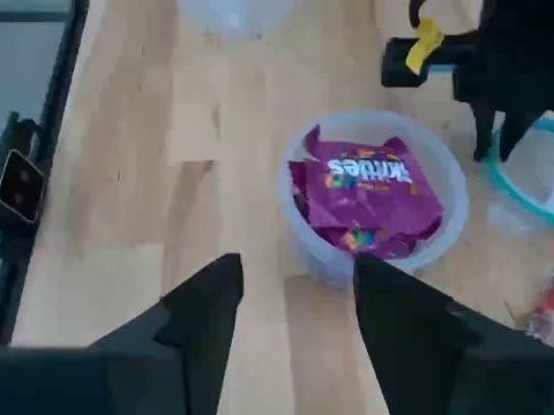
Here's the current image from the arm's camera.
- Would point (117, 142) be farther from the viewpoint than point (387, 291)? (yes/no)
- yes
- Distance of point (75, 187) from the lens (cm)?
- Looking through the camera, point (75, 187) is about 29.4 centimetres away.
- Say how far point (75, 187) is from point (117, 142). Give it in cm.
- The distance of point (75, 187) from point (117, 142) is about 5.2 centimetres.
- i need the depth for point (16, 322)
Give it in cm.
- From the viewpoint of this photo, point (16, 322) is 24.5 centimetres away.
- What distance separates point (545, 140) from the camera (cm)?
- The camera depth at point (545, 140) is 33.9 centimetres.
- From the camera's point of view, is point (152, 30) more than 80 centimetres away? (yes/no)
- no
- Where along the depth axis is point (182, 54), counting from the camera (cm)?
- Seen from the camera, point (182, 54) lies at a depth of 36.7 centimetres.
